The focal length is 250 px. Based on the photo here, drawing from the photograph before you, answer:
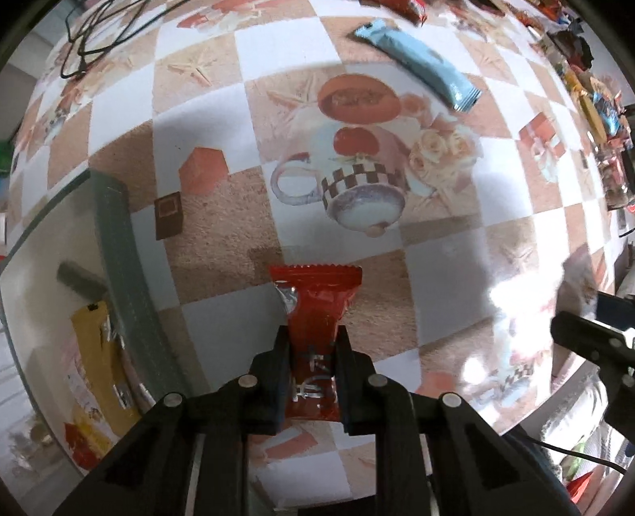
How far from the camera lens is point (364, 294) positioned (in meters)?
0.13

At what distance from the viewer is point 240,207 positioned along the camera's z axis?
121 mm

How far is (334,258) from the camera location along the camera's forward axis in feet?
0.41

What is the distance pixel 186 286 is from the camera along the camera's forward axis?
119 mm

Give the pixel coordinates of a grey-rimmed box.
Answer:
(115, 254)

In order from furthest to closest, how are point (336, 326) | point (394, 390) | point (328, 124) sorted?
point (328, 124) > point (336, 326) > point (394, 390)

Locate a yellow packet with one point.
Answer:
(100, 359)

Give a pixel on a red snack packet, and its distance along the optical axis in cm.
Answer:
(317, 302), 10.1 cm

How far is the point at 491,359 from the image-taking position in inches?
5.24

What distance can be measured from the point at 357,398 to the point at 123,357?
0.15m

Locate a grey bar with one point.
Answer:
(81, 280)

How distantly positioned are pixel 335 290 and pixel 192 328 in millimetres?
82

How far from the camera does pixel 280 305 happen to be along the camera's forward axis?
0.404ft

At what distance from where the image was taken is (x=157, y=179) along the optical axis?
0.12 meters

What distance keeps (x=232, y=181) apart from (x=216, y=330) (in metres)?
0.08

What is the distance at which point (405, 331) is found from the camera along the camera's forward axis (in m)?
0.13

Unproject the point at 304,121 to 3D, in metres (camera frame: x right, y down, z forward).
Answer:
(-0.007, -0.076, 0.122)

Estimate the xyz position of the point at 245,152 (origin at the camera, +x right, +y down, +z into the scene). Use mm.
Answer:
(-38, -56, 120)

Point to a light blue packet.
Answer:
(421, 61)

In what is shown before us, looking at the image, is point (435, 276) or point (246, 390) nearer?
point (246, 390)

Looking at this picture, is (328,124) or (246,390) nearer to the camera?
(246,390)

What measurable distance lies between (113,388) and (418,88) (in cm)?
28.6
